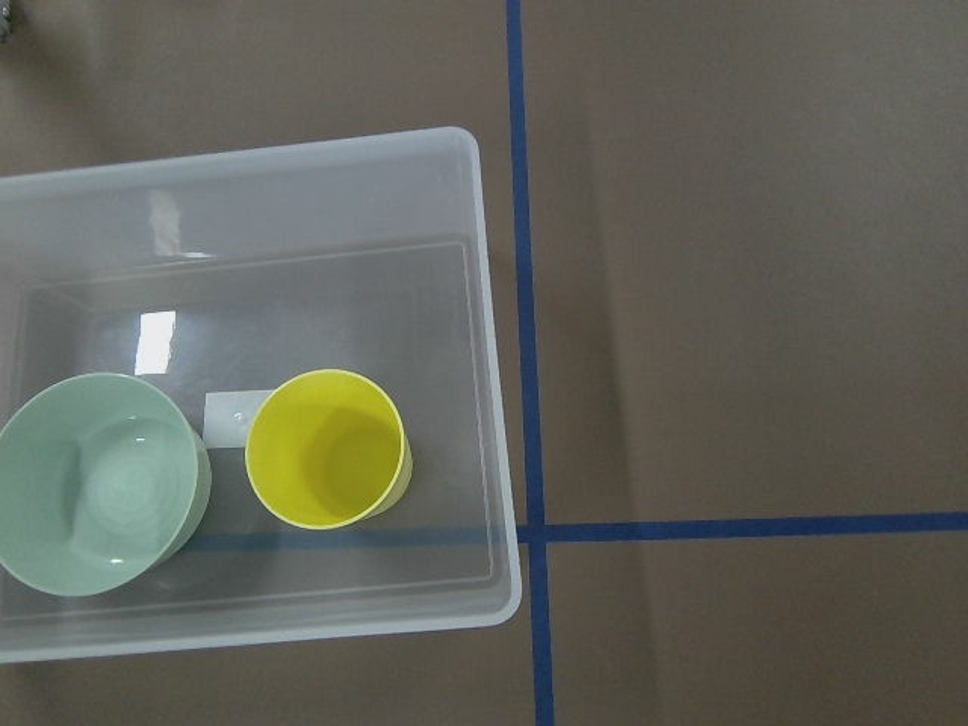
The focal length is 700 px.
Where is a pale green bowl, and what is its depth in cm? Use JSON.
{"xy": [106, 475], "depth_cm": 41.8}
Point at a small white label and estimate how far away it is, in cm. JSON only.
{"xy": [230, 409], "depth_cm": 42.8}
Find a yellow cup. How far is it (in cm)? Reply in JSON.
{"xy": [327, 449], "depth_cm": 41.1}
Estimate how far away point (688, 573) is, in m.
0.39
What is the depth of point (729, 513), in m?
0.40
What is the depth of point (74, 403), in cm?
40.2
